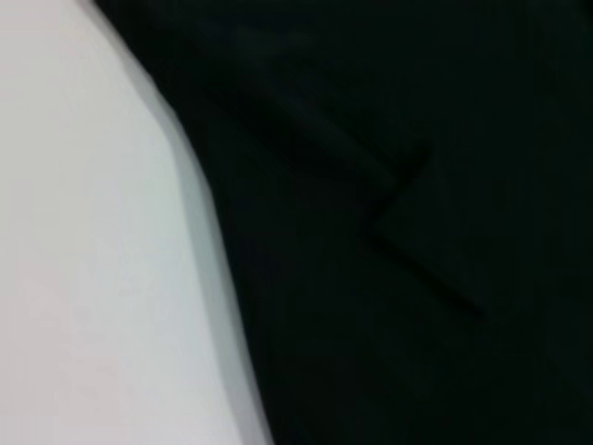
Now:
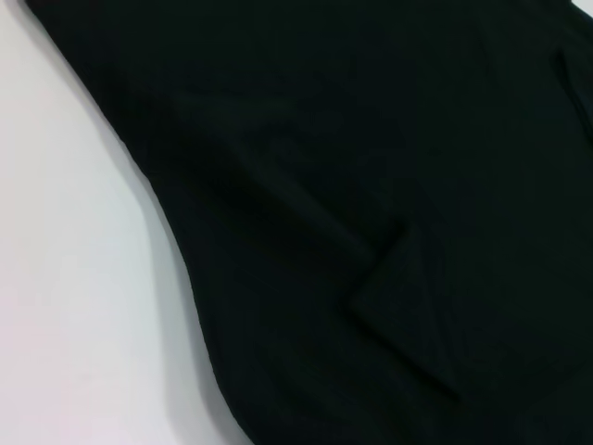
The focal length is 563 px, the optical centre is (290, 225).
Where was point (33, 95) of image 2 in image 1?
[55, 29]
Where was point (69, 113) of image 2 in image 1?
[90, 47]
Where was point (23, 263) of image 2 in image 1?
[55, 187]
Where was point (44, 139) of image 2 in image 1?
[68, 71]
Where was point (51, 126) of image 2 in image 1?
[74, 59]
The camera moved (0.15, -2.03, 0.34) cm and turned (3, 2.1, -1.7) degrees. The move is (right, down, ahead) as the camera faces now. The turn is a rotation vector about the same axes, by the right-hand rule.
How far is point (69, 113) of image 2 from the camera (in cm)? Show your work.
Match in image 1: (90, 47)
Lens distortion: small
With the camera's turn undone = (90, 47) rotated by (-3, -2.1, 1.7) degrees = (75, 71)
Disparity in y = 71 − 113 = -42 px
Pixels from centre = 71 − 225 = -154 px
Depth = (focal length × move down − pixels from centre × move ahead) ÷ disparity = (563 × (-2.03) − (-154) × 0.34) ÷ (-42) = (-1142.89 − (-52.36)) ÷ (-42) = -1090.53 ÷ (-42) = 26.0 cm
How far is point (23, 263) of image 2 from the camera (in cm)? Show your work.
Match in image 1: (55, 187)
Lens distortion: small
With the camera's turn undone = (55, 187) rotated by (-3, -2.1, 1.7) degrees = (32, 209)
Disparity in y = 209 − 263 = -54 px
Pixels from centre = 209 − 225 = -16 px
Depth = (focal length × move down − pixels from centre × move ahead) ÷ disparity = (563 × (-2.03) − (-16) × 0.34) ÷ (-54) = (-1142.89 − (-5.44)) ÷ (-54) = -1137.45 ÷ (-54) = 21.1 cm
